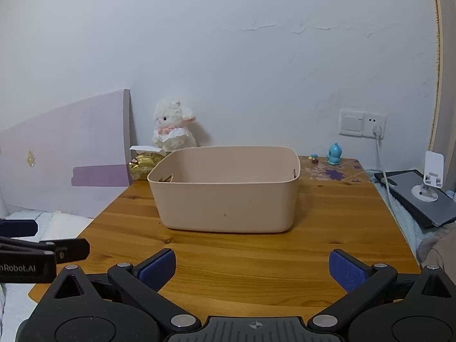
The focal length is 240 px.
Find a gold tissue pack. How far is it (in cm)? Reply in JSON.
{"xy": [145, 164], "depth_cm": 70.2}
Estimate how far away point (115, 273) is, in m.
0.080
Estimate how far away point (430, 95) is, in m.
0.670
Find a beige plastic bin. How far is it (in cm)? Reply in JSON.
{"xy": [225, 195], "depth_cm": 41.1}
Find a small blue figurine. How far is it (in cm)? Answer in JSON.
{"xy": [334, 155], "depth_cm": 76.2}
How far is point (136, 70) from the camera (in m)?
0.755
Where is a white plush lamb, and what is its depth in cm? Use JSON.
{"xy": [172, 129], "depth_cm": 74.8}
